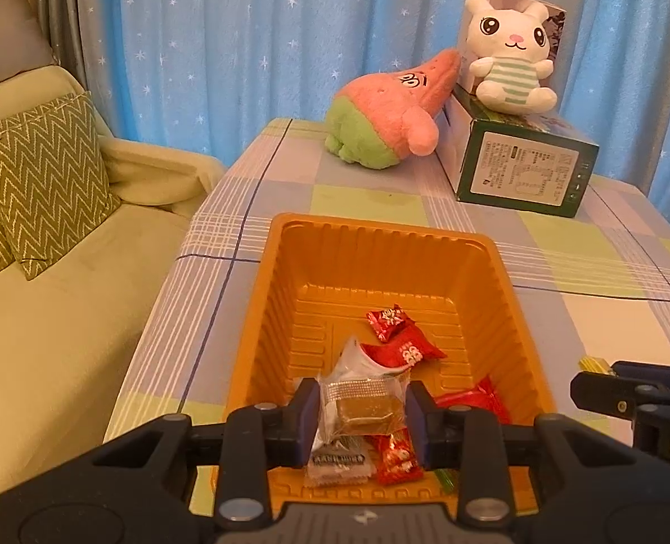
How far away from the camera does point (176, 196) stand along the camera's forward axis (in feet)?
3.554

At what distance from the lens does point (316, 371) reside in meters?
0.340

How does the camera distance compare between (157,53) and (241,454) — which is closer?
(241,454)

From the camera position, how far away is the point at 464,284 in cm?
40.3

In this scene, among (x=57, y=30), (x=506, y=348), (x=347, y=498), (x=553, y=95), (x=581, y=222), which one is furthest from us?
(x=57, y=30)

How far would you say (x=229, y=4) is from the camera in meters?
0.884

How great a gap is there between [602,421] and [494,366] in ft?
0.422

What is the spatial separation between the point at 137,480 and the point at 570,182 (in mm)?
641

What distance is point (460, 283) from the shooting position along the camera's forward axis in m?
0.408

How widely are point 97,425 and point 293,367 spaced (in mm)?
627

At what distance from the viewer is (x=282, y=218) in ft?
1.278

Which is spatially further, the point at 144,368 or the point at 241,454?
the point at 144,368

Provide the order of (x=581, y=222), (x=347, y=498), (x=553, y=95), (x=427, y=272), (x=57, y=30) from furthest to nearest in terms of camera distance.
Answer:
(x=57, y=30) → (x=581, y=222) → (x=553, y=95) → (x=427, y=272) → (x=347, y=498)

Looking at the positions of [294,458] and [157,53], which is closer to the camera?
[294,458]

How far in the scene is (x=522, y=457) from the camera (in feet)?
0.290

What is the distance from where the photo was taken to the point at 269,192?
0.551 metres

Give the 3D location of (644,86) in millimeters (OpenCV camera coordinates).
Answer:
(650, -407, 651)

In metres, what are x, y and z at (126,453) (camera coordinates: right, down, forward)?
(-0.047, 0.039, 0.078)

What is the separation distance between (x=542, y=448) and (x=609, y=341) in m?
0.402

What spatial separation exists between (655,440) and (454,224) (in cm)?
43.8

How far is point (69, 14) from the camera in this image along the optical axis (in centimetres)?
93.8

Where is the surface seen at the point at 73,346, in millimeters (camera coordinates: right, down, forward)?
(-542, 147, 737)

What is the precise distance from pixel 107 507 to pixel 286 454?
0.048 meters
